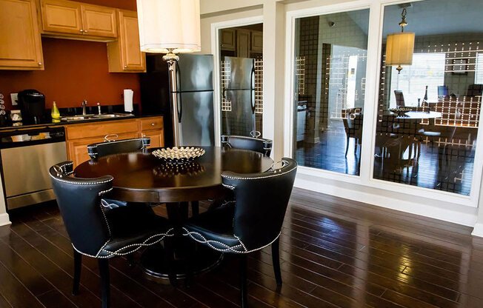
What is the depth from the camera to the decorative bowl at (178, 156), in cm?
253.1
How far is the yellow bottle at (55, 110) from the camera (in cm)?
422.3
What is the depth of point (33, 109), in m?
3.97
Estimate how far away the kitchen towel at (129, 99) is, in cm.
500.4
